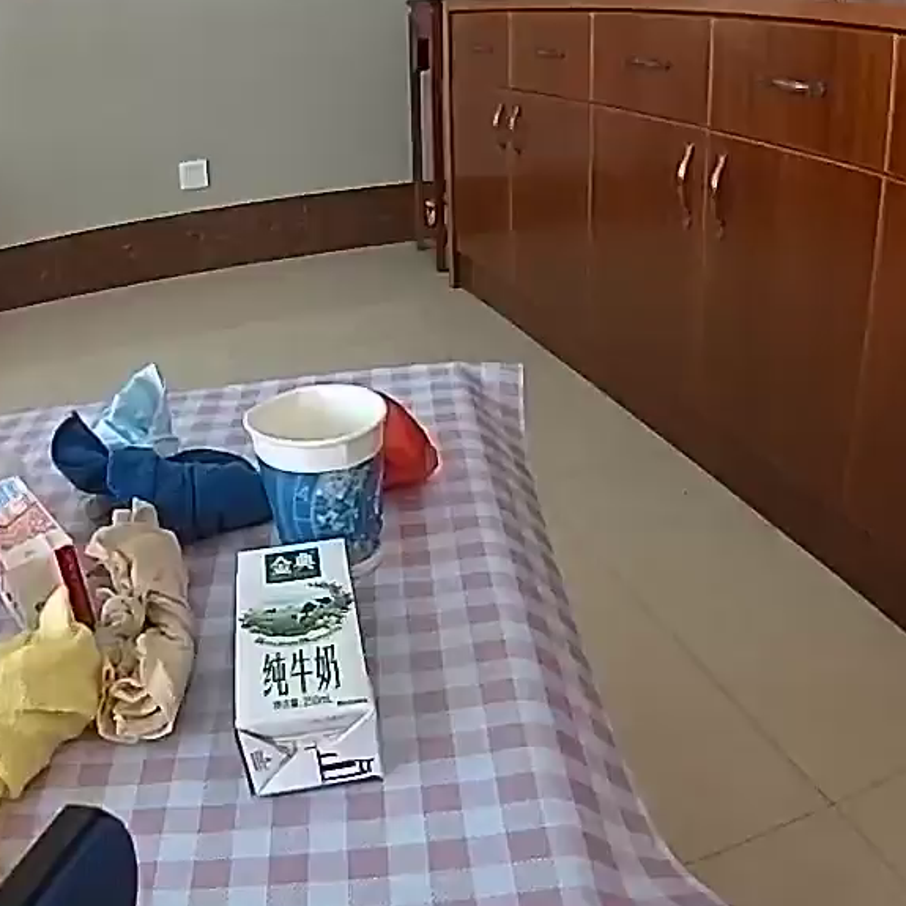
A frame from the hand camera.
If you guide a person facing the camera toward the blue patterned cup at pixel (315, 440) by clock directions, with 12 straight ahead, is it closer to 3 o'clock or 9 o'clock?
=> 3 o'clock
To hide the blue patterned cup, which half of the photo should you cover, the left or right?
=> Left
